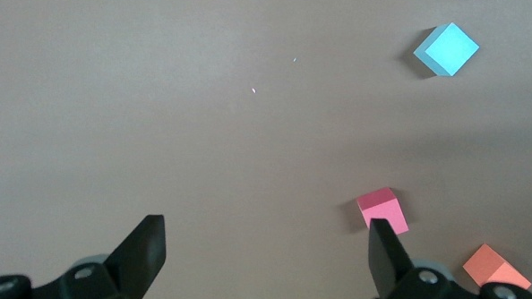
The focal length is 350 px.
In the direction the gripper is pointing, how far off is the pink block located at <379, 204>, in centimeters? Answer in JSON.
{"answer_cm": 39.0}
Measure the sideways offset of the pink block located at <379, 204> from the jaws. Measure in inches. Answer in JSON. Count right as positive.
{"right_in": 6.1}
